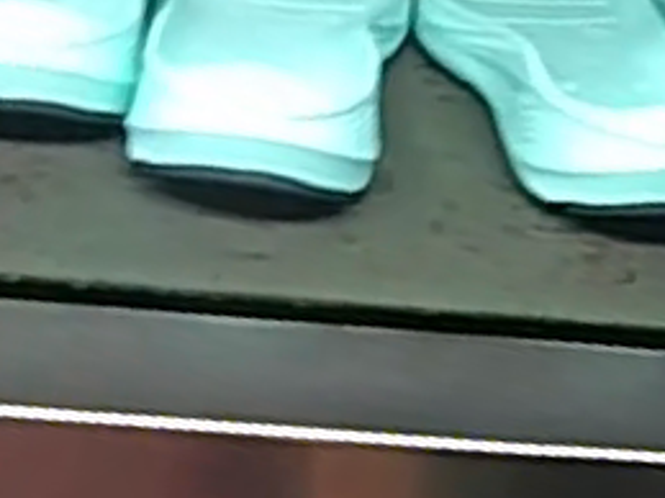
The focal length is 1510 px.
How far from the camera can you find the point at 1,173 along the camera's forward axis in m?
0.41

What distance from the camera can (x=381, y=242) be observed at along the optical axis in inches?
16.15

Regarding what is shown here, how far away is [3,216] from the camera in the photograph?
39.4 cm

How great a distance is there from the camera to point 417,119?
1.559 ft

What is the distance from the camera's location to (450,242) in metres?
0.42

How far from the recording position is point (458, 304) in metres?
0.39

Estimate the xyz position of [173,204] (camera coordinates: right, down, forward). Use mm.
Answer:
(-43, -12, 410)

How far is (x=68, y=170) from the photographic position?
415 millimetres

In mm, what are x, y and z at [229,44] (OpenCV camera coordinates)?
(-30, -60, 440)

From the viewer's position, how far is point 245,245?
400 millimetres

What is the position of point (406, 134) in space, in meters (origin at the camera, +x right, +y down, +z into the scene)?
(0.023, -0.035, 0.465)

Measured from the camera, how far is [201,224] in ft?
1.33
